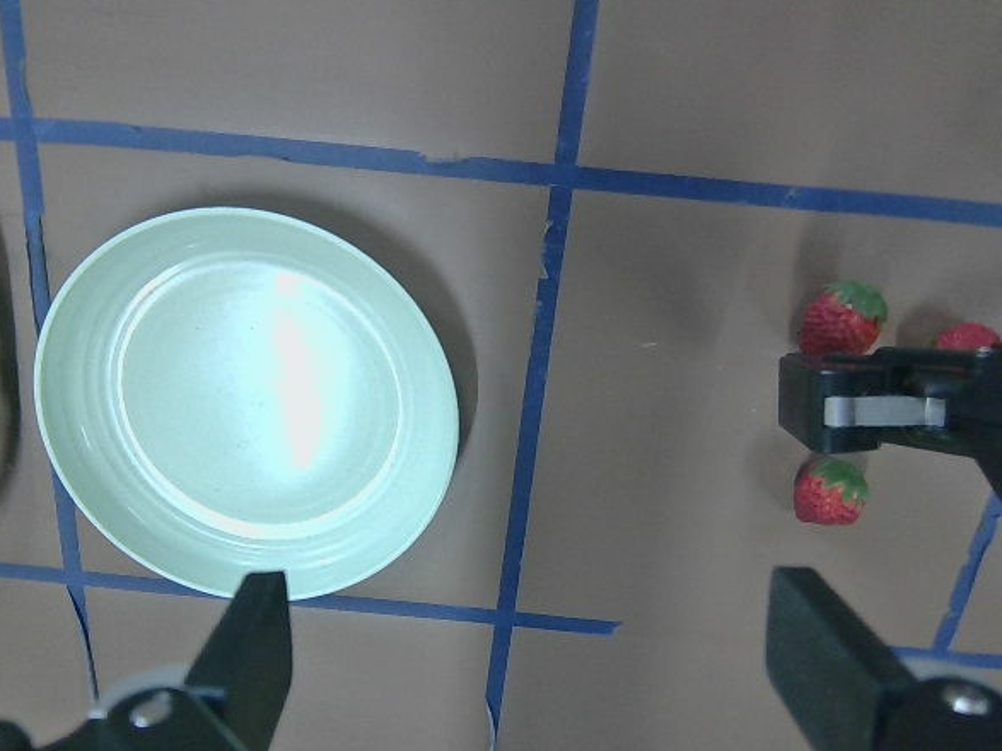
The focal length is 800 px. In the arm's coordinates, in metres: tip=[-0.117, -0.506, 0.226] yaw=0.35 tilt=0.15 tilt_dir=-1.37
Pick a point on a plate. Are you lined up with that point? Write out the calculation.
Plate: pixel (244, 393)
Going straight down, the gripper lands at: (513, 309)
Gap right in the picture ≈ -0.130 m
Gap up in the picture ≈ -0.038 m
Picture right, in the arm's axes = (cos(yaw), sin(yaw)) = (cos(0.35), sin(0.35)) = (0.939, 0.343)
Picture up, in the arm's axes = (-sin(yaw), cos(yaw)) = (-0.343, 0.939)
Move = gap right × picture right + gap up × picture up = -0.130 × (0.939, 0.343) + (-0.038) × (-0.343, 0.939) = (-0.109, -0.080) m
New position = tip + move = (-0.117, -0.506) + (-0.109, -0.080) = (-0.226, -0.586) m
Distance to move = √((-0.109)² + (-0.080)²) = 0.135 m
Lined up (within 0.02 m)? 0.135 ≥ 0.02, so no
